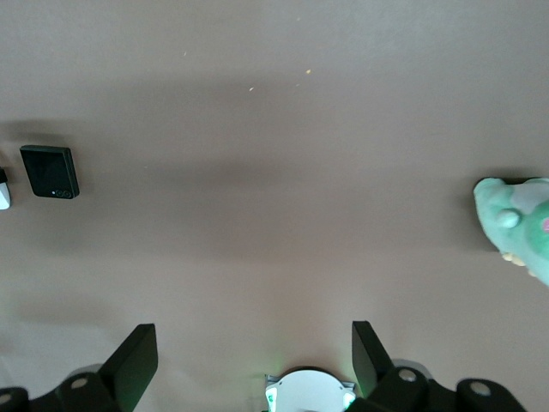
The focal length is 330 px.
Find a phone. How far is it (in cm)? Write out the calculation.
Pixel: (50, 171)
Endpoints: (44, 146), (55, 197)
Apparent span = √((55 - 44)² + (197 - 146)²) = 52 px
Real span ≈ 8.5 cm
Distance = focal length · real span / apparent span = 330 · 8.5 / 52 = 53.9 cm
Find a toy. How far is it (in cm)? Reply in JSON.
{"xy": [520, 222], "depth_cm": 39.8}
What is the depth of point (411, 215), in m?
0.512
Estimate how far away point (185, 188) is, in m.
0.527
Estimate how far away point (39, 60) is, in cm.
46.2
